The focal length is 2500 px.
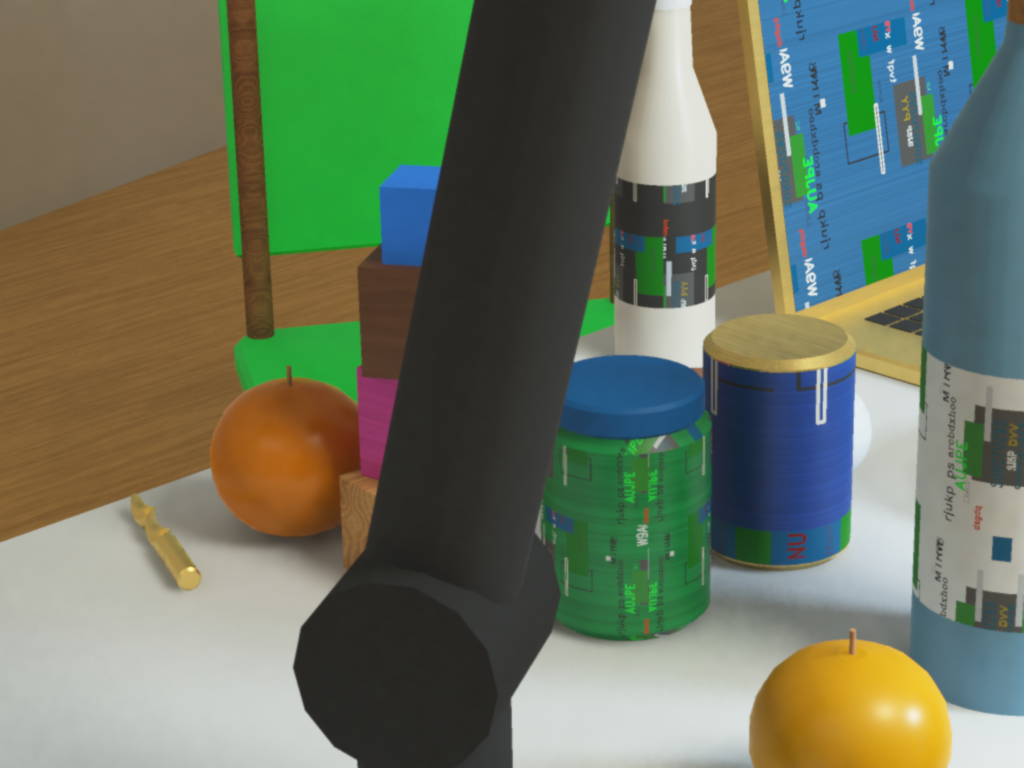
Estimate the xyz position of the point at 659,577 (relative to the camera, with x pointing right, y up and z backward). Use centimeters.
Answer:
(6.7, -8.8, -113.5)

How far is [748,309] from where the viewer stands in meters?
1.579

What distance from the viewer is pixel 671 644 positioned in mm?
1146

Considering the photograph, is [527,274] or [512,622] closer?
[527,274]

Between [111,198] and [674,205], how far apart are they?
3295mm

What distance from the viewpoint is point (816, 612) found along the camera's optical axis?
117.4cm

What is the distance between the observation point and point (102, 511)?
130.2cm

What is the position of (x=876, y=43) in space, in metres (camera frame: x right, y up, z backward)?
(0.225, 0.211, -1.543)

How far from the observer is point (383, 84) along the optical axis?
2.465 metres

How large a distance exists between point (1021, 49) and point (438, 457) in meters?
0.319

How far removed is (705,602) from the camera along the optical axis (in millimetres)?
1163

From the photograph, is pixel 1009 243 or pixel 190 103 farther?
pixel 190 103

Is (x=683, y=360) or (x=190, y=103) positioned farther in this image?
(x=190, y=103)

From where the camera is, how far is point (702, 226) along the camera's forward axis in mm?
1453

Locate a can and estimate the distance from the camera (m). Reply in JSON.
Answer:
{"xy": [780, 440], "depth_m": 1.188}

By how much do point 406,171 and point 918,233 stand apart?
515 mm

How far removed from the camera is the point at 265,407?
1.235 metres
